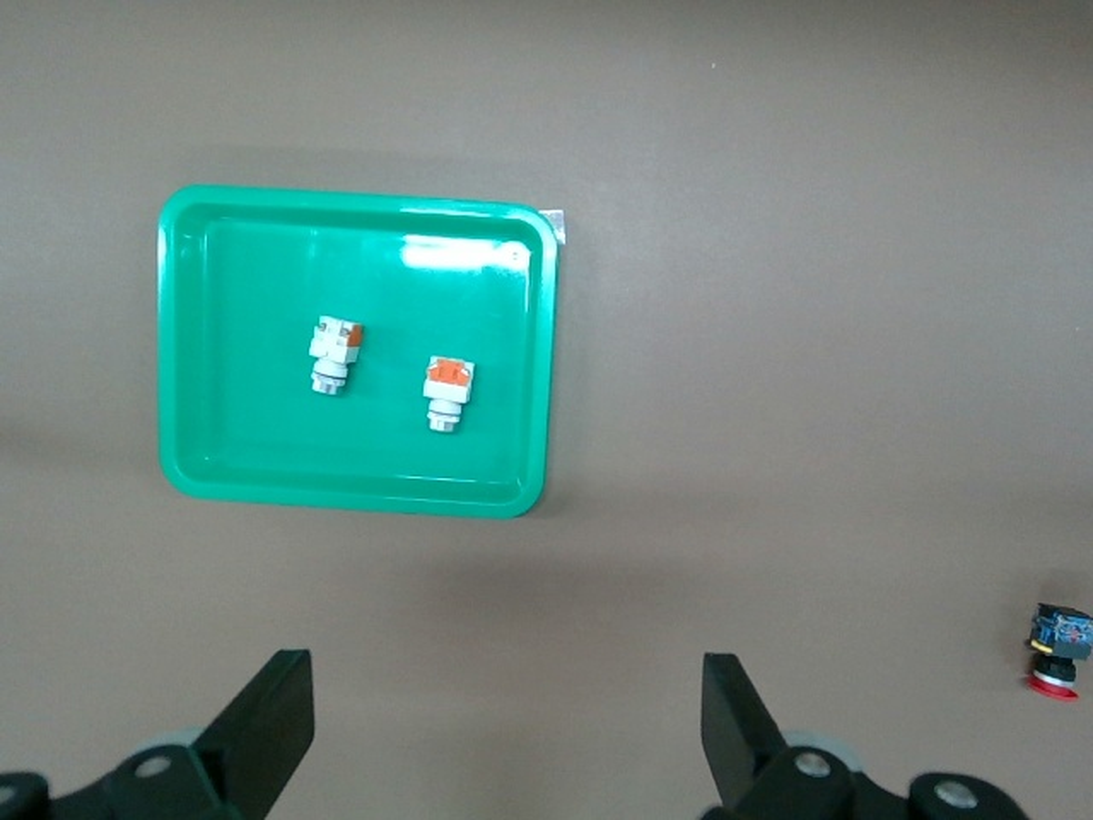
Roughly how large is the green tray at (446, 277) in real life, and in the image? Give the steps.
Actual size ≈ 32.3 cm
Opposite edges: (159, 339), (550, 362)
Size in the image = sqrt((550 - 159)^2 + (362 - 339)^2) = 392 px
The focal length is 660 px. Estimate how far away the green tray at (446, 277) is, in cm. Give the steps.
Distance = focal length * actual size / size in the image = 660 * 32.3 / 392 = 54.4 cm
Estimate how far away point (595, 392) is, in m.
0.581
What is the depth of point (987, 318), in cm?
56.3
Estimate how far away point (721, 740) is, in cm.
13.1
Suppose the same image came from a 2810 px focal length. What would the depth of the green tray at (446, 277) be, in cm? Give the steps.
Distance = focal length * actual size / size in the image = 2810 * 32.3 / 392 = 231.5 cm
